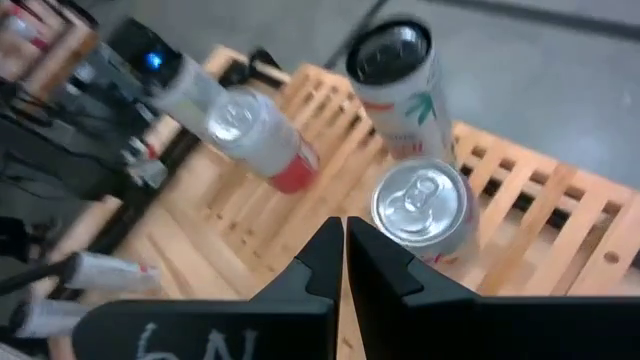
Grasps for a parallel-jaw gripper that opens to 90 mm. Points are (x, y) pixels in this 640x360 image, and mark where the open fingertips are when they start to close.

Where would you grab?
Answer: [[79, 295], [97, 248]]

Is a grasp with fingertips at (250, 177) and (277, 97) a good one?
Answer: Yes

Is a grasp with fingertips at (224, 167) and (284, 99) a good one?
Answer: Yes

